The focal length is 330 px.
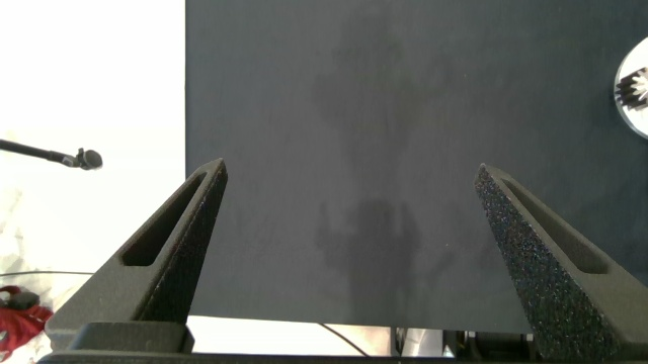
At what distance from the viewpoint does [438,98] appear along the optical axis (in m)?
0.425

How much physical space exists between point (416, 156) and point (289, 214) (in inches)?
7.37

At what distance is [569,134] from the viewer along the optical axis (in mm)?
402

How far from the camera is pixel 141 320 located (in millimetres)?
64

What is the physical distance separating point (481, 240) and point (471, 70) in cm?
21.8

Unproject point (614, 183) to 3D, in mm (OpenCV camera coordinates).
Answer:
(351, 2, 393)

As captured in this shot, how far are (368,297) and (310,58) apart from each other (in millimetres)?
333

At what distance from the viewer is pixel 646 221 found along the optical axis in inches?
15.22

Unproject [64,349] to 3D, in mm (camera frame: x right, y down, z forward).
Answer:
(-49, 31, 61)

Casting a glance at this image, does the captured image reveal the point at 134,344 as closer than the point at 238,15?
Yes

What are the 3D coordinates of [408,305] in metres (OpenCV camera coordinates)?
(0.110, 0.162, 0.426)

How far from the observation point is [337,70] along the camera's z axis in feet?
1.459

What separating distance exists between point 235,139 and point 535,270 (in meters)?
0.426

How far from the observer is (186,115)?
0.477 meters

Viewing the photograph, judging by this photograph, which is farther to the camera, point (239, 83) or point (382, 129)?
point (239, 83)

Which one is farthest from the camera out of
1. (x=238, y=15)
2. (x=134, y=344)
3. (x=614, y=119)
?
(x=238, y=15)

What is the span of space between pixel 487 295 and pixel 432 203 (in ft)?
0.438

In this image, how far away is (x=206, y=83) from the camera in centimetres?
47.3

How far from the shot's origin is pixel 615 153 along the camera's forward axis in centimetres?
39.4

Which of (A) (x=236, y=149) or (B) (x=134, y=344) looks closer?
(B) (x=134, y=344)

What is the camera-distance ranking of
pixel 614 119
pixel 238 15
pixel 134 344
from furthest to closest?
1. pixel 238 15
2. pixel 614 119
3. pixel 134 344

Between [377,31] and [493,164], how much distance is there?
231mm

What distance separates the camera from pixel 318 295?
0.443 meters
